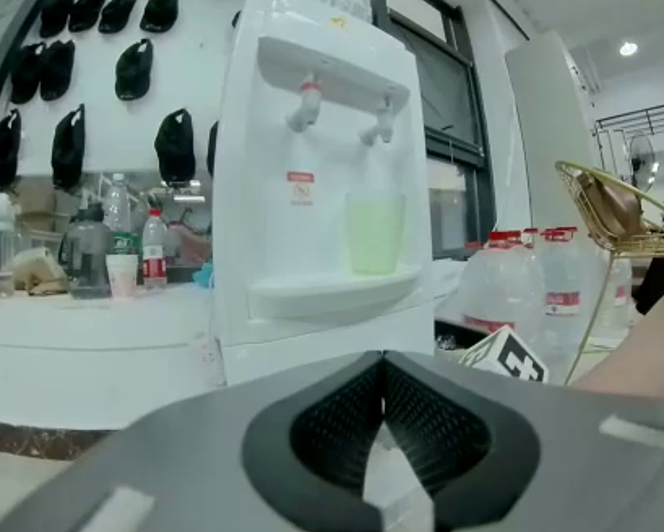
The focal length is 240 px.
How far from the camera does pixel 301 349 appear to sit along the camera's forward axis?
270 millimetres

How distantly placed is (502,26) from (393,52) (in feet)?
6.838

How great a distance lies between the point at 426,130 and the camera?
1094 mm

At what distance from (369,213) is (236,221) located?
14.3cm

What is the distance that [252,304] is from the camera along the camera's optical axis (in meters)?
0.241

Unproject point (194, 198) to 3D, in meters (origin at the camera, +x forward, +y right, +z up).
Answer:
(0.782, -0.476, 0.216)

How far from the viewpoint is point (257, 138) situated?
0.255 m

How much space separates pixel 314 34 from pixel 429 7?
2.079 m

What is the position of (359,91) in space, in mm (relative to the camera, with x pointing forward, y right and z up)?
(297, 32, 250)

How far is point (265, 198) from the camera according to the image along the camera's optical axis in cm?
26.7

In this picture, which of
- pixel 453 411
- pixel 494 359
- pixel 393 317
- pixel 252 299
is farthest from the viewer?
pixel 393 317

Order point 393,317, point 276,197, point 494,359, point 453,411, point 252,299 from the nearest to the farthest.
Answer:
point 453,411, point 494,359, point 252,299, point 276,197, point 393,317

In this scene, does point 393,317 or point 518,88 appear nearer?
point 393,317

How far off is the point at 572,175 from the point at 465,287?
487 millimetres

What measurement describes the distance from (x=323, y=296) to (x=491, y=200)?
5.312 ft

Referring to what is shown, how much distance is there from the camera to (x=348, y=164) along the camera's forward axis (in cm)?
30.9

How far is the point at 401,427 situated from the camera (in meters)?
0.095

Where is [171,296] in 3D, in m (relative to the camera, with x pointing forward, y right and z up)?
(0.571, -0.395, -0.080)

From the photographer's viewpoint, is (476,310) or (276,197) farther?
(476,310)

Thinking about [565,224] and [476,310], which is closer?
[476,310]

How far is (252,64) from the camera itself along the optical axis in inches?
8.52

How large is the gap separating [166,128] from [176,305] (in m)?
0.581

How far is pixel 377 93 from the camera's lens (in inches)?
11.92
